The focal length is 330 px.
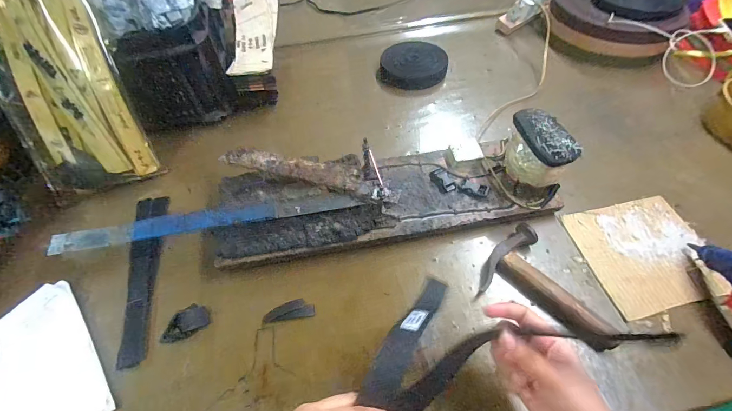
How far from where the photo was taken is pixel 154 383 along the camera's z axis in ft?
1.271

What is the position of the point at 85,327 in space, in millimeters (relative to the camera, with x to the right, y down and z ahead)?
(-364, 158, 427)

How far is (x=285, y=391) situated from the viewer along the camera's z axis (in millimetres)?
380

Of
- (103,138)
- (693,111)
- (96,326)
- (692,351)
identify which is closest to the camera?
(692,351)

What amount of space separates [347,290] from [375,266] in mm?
53

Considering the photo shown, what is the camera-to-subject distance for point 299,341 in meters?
0.413

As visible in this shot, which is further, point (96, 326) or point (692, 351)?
point (96, 326)

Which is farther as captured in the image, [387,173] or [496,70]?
[496,70]

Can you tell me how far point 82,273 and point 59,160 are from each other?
0.197m

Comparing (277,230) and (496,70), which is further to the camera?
(496,70)

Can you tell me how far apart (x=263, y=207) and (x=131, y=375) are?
25.0 cm

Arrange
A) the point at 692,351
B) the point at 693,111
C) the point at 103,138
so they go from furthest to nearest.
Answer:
the point at 693,111 → the point at 103,138 → the point at 692,351

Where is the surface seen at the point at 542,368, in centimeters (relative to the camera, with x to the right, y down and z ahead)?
(14.7, 13.6, 27.5)

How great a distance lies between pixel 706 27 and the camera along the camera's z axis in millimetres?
681

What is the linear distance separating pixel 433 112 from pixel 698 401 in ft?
1.813

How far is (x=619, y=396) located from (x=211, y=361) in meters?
0.472

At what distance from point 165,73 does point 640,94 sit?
2.975ft

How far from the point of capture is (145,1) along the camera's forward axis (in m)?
0.468

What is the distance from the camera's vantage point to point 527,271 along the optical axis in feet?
1.421

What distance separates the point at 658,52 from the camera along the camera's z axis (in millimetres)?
696

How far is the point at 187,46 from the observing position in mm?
563

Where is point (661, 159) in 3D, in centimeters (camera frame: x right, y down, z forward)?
(54.3, -8.5, 60.4)

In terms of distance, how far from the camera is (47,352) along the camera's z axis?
0.401 m
